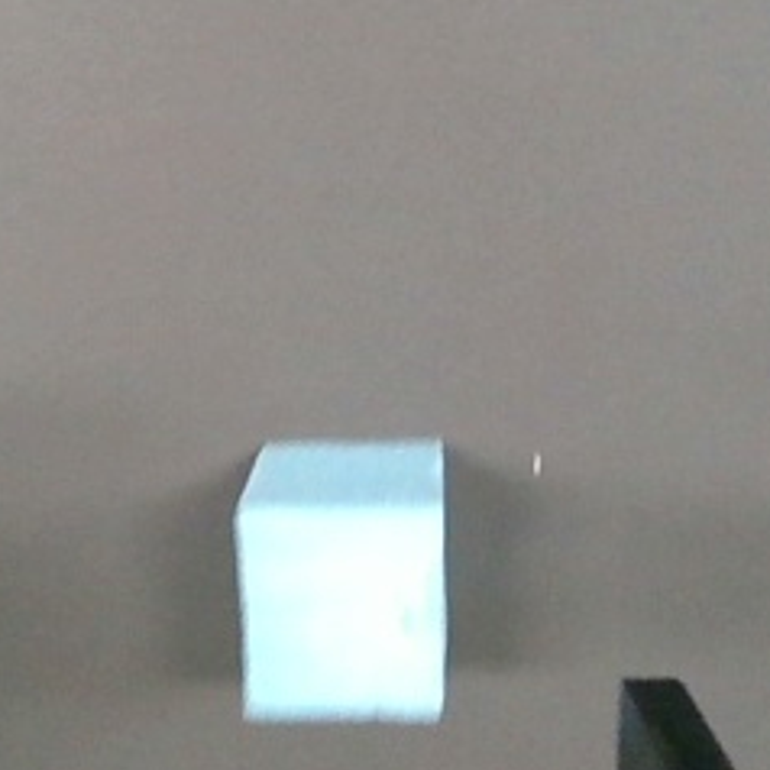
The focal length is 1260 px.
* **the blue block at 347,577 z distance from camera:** 33.8 cm
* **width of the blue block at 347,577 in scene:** 5.8 cm
